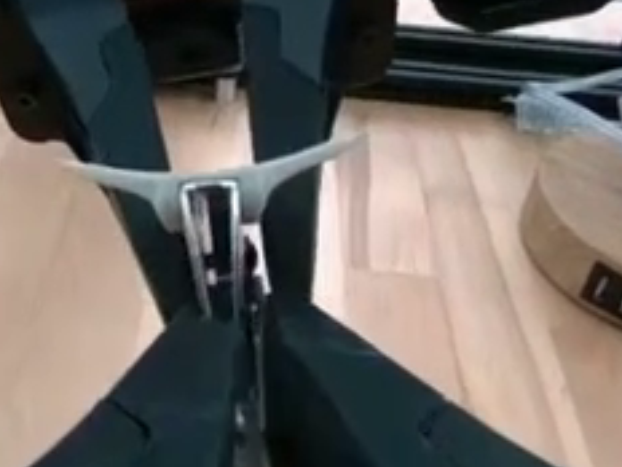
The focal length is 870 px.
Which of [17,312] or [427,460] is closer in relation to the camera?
[427,460]

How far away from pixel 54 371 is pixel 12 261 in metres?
0.075

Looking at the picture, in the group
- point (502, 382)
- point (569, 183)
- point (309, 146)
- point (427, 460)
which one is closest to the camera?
point (427, 460)

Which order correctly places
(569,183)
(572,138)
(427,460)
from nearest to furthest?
(427,460) < (569,183) < (572,138)

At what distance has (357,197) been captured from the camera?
491 mm

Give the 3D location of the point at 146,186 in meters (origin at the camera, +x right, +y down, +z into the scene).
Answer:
(-0.026, -0.007, 0.133)

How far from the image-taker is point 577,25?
68.7cm

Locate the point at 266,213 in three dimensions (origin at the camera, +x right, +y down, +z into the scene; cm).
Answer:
(-0.7, -0.3, 12.6)

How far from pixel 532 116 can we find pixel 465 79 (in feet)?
0.164

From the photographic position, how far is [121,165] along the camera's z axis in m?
0.142

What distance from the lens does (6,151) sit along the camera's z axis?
47.7 centimetres

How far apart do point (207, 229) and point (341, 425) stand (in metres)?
0.054

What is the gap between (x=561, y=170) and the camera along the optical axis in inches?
18.76

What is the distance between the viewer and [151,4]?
165 mm

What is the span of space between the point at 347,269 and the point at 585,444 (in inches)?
5.14

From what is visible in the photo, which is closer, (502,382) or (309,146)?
(309,146)

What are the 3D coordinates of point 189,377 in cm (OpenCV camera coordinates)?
(-1.1, 1.3, 7.9)

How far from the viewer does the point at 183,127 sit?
20.43 inches

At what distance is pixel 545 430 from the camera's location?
383mm

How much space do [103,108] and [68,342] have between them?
25.3 centimetres

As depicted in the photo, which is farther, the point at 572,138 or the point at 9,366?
the point at 572,138

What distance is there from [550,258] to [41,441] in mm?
262

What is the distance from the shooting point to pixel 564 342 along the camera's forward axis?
427 millimetres
